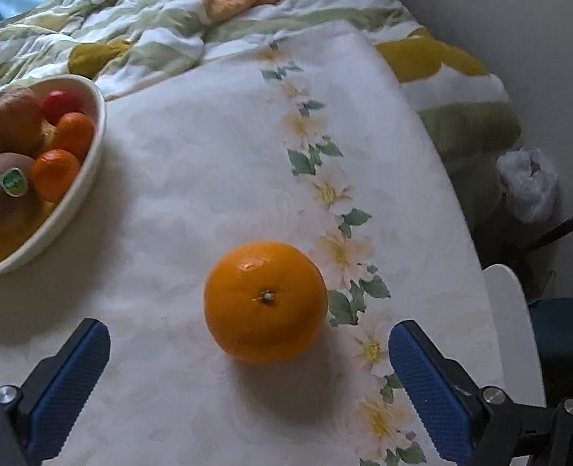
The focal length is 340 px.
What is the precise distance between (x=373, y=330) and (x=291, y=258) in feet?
0.23

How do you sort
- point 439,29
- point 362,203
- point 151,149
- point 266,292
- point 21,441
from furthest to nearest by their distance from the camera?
point 439,29, point 151,149, point 362,203, point 266,292, point 21,441

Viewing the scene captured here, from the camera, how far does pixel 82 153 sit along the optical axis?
0.20 metres

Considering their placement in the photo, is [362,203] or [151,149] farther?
[151,149]

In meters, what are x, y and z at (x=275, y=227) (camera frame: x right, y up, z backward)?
(-0.007, 0.003, -0.202)

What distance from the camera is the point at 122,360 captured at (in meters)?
0.17

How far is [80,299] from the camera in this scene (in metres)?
0.18

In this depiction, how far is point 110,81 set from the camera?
0.46 meters

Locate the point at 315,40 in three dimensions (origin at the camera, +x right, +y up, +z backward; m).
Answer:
(0.032, 0.180, -0.277)

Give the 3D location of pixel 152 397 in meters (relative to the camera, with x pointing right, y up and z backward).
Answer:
(-0.071, -0.091, -0.157)

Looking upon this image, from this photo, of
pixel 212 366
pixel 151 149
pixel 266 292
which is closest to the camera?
pixel 266 292

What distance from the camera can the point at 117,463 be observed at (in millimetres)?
138

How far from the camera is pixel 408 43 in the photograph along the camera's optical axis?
435 mm

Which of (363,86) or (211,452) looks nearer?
(211,452)

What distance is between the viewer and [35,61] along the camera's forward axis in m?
0.56

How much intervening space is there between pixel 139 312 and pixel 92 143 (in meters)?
0.12

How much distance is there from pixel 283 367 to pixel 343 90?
0.682 ft

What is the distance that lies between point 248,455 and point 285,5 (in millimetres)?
807

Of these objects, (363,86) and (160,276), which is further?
(363,86)

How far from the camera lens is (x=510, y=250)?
634 millimetres

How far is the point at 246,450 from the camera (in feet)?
0.48

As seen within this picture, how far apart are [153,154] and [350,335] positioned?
18.2cm

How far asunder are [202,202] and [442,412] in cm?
18.0
